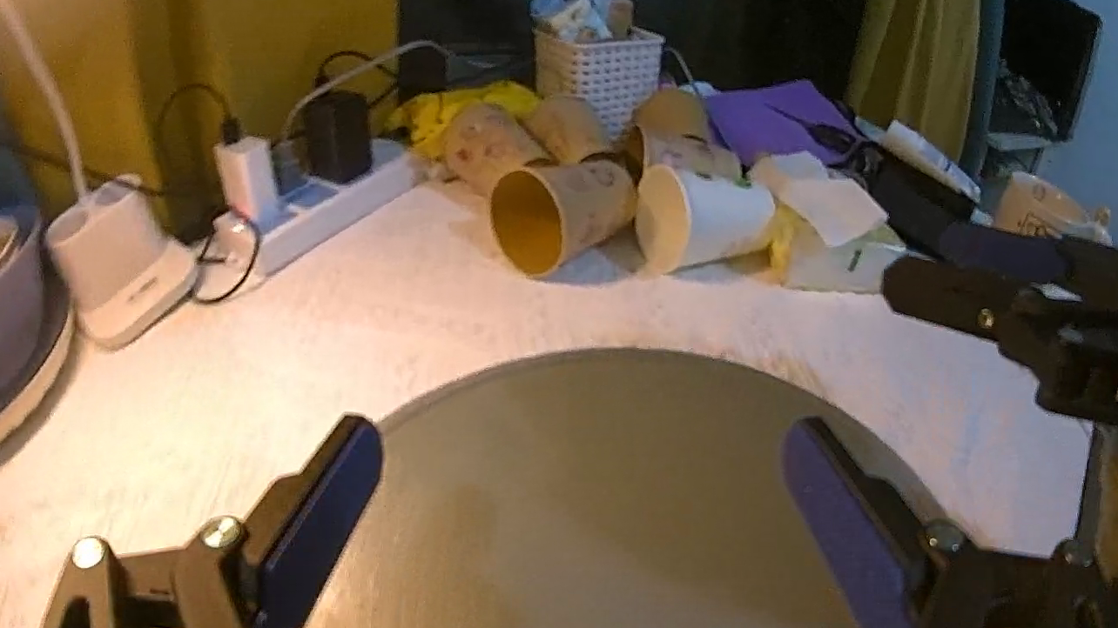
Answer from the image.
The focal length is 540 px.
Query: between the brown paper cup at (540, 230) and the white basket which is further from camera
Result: white basket
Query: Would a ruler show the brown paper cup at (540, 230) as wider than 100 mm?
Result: nope
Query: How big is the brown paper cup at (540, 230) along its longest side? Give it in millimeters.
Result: 101
